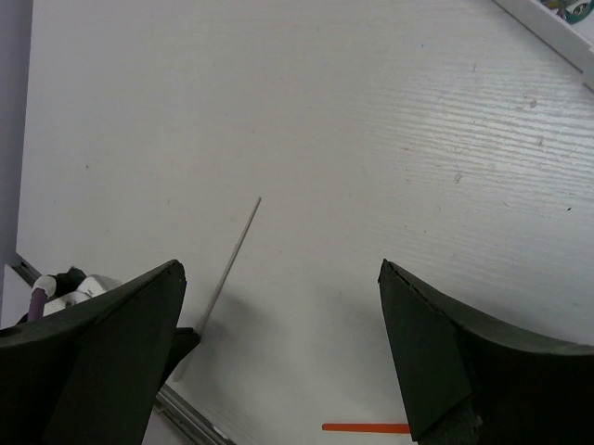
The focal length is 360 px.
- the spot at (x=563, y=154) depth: 19.6 cm
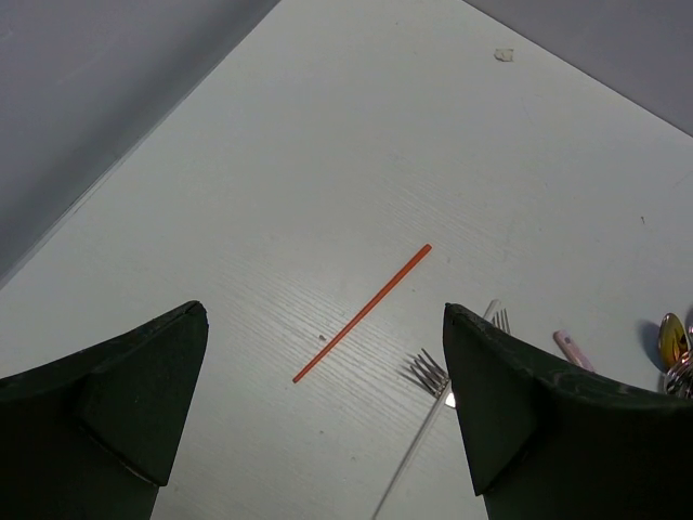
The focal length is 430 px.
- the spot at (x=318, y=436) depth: 35.7 cm
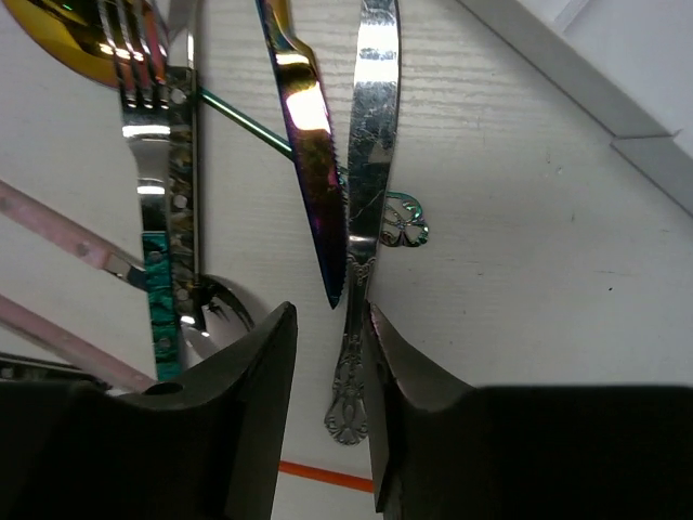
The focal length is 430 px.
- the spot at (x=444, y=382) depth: 8.1 cm
